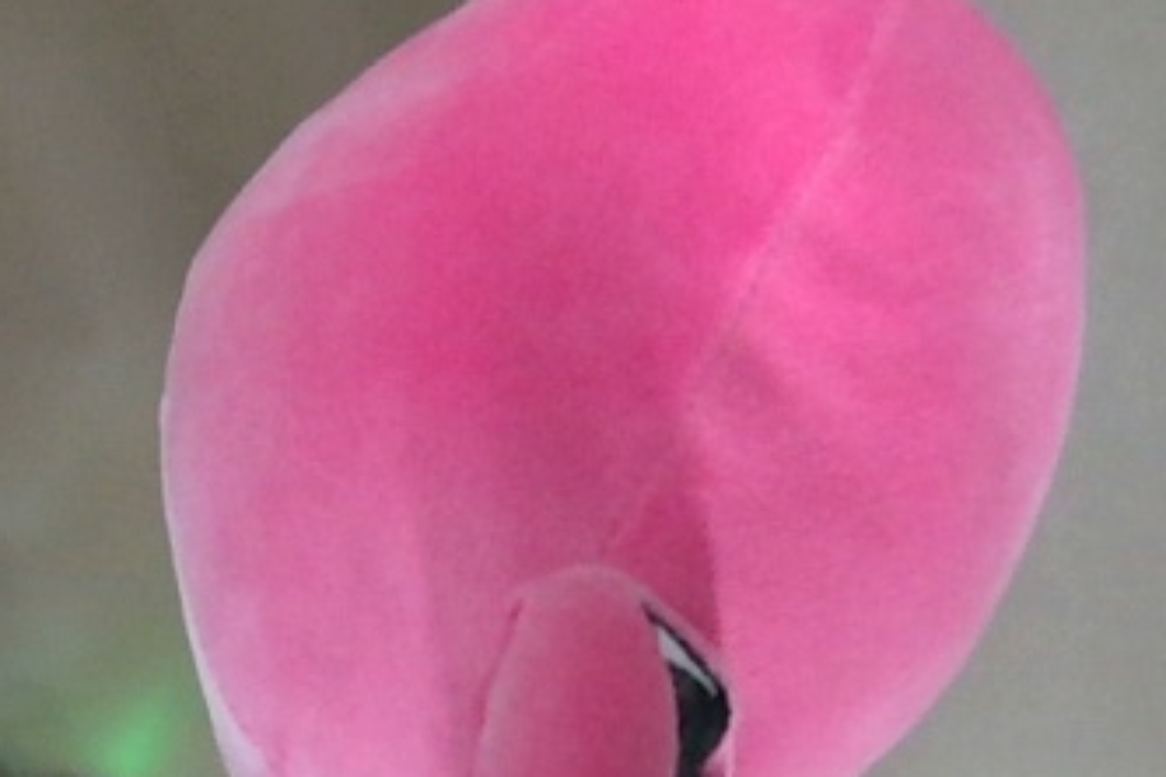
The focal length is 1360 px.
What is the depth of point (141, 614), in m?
0.792
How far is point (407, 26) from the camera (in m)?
0.554
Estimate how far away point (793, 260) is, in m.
0.179
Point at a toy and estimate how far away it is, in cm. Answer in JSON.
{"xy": [660, 397], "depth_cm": 16.9}
